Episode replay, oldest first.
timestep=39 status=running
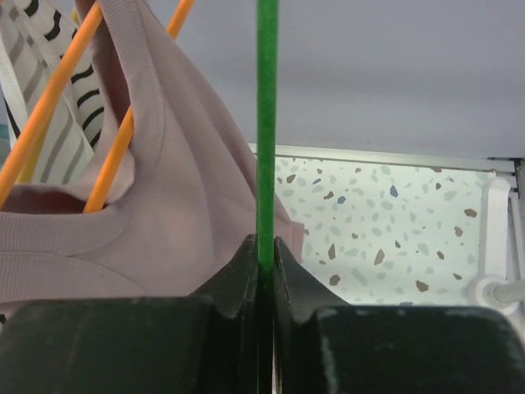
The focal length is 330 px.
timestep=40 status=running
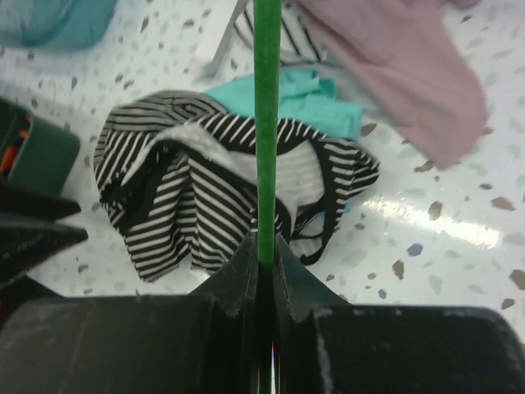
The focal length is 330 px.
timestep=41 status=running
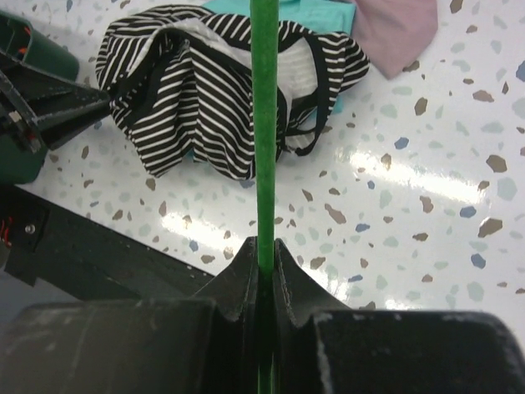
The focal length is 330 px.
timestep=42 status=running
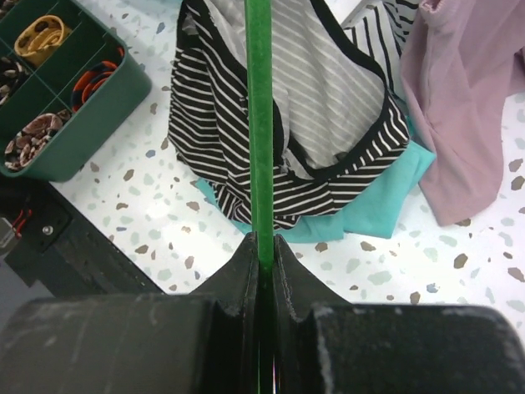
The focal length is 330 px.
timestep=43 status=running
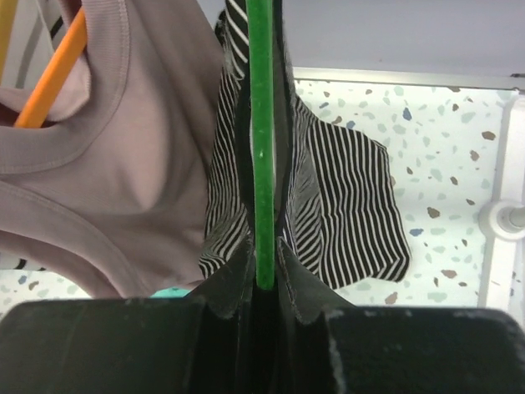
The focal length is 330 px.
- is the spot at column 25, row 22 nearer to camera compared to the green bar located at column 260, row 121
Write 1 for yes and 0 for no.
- 0
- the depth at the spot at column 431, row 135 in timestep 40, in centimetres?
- 33.6 cm
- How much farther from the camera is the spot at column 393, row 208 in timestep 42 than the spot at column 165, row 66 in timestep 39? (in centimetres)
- 14.7 cm
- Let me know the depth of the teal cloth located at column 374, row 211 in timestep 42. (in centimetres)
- 39.0 cm
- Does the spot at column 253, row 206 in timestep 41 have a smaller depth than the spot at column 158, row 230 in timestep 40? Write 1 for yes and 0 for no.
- 0
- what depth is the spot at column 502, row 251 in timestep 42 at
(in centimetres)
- 38.0 cm
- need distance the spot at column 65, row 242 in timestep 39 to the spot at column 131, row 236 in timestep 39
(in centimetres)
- 7.0 cm
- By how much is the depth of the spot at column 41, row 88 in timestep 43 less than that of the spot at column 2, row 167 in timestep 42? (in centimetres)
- 25.1 cm
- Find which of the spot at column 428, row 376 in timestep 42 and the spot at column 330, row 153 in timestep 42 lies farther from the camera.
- The spot at column 330, row 153 in timestep 42
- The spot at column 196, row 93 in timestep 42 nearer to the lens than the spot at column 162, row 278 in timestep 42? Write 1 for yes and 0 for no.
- 1
